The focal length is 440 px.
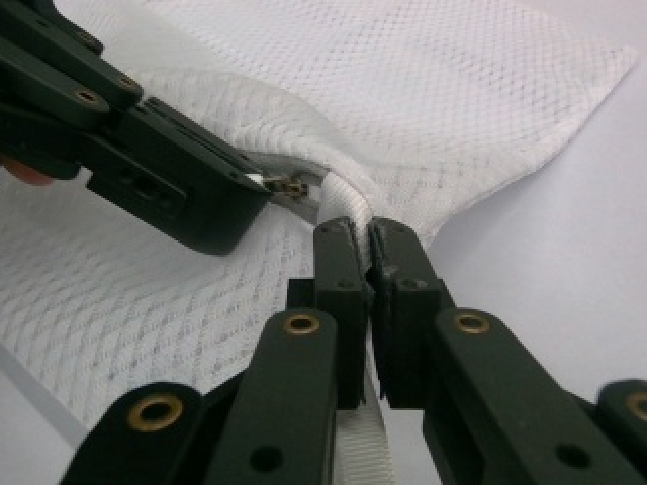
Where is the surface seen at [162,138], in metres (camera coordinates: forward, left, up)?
(0.090, 0.032, 0.021)

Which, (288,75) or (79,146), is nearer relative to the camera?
(79,146)

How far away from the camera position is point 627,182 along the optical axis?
208 millimetres

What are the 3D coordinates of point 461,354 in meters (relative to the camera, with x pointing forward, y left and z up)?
(0.063, -0.020, -0.016)

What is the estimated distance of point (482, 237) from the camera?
18.8 centimetres

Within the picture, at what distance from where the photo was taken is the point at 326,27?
11.38 inches

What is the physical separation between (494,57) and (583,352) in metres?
0.19

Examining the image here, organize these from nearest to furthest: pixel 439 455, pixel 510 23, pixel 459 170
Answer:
pixel 439 455 → pixel 459 170 → pixel 510 23

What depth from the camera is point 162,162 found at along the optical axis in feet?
0.30

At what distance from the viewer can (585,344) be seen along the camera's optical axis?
159 mm

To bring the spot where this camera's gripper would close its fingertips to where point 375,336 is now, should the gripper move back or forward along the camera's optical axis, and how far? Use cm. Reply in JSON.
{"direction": "back", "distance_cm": 2.8}

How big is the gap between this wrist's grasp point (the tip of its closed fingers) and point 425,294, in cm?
3.9

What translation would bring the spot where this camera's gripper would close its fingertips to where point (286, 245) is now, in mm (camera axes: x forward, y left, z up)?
(24, 23, 5)

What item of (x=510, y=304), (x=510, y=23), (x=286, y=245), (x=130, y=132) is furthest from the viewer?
(x=510, y=23)

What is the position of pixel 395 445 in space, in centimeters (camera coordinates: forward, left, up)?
(13.9, -2.3, -6.5)

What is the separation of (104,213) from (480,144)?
0.581 ft

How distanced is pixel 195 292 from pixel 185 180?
2.83 inches

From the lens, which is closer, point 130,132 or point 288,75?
point 130,132

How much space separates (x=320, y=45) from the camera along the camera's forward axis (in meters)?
0.28

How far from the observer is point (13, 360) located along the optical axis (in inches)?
6.24

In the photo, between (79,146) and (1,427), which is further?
(1,427)

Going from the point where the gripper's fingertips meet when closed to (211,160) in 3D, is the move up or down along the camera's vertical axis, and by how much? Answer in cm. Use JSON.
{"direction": "up", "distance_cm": 2.4}

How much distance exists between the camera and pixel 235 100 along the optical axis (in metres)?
0.16

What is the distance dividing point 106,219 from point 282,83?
0.12m

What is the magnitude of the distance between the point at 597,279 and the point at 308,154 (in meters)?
0.13

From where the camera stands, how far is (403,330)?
0.07 metres
